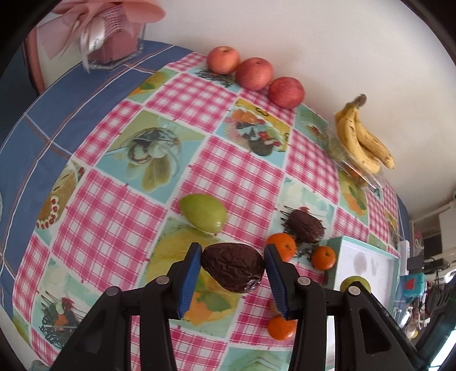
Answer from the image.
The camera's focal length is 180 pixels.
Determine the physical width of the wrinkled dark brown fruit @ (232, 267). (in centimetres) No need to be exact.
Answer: roughly 4 cm
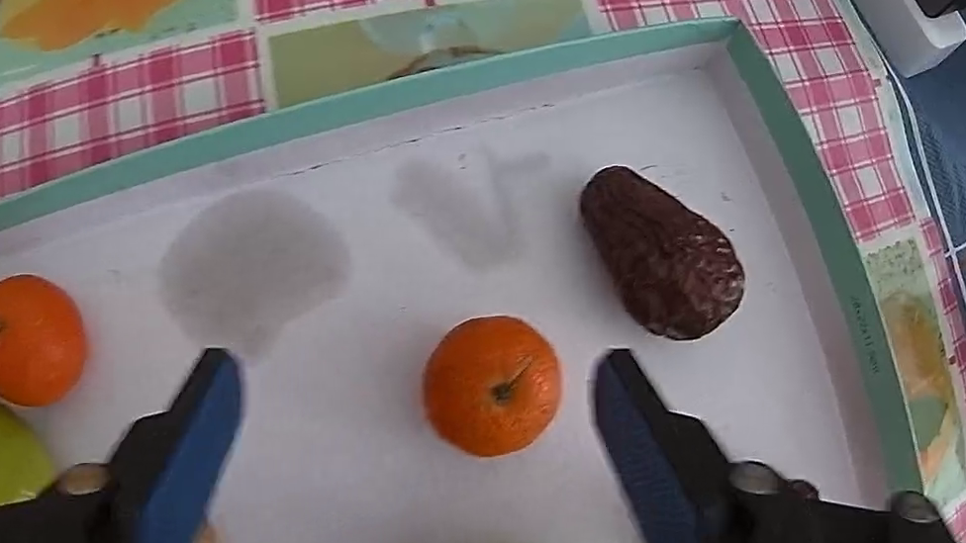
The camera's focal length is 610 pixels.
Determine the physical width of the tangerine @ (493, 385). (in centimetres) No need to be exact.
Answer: roughly 4 cm
